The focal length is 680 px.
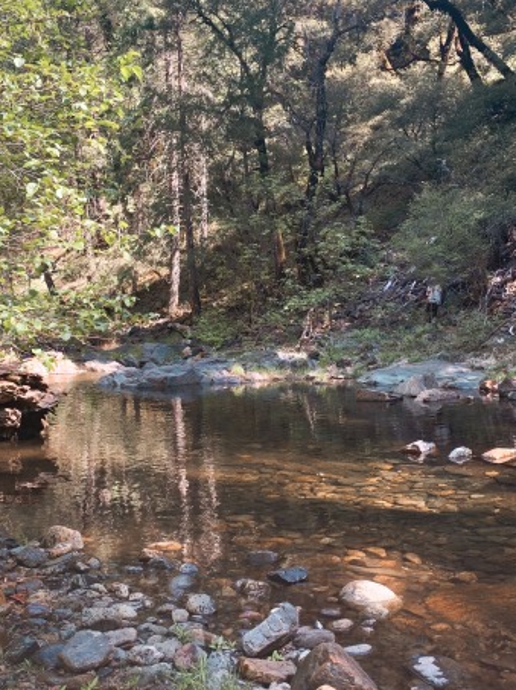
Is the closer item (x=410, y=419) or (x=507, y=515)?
(x=507, y=515)

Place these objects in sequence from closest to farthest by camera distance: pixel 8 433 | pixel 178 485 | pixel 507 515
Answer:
pixel 507 515
pixel 178 485
pixel 8 433

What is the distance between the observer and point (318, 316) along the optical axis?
23.9 meters

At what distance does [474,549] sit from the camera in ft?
19.3

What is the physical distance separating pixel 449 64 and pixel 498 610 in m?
29.6

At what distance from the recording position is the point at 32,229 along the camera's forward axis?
479 centimetres

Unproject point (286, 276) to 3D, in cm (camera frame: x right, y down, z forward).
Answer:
(112, -267, 2634)

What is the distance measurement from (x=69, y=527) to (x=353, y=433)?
537 cm

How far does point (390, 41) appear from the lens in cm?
3065

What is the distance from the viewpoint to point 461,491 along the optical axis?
296 inches

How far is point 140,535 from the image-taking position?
658 centimetres

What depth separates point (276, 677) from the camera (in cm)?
391

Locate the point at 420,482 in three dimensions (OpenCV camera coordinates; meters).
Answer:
(1.85, 1.54, 7.95)

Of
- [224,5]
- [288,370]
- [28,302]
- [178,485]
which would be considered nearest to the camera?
[28,302]

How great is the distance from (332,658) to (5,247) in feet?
10.9

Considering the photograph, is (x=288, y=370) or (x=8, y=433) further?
(x=288, y=370)

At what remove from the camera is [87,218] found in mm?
4630

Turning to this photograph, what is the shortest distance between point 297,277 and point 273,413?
43.6 feet

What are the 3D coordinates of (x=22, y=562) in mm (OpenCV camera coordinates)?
(-1953, 1789, 5796)

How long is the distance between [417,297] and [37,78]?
60.7 feet

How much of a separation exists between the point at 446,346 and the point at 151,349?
10866 millimetres

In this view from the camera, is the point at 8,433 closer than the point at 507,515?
No

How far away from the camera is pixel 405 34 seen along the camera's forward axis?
30675 millimetres
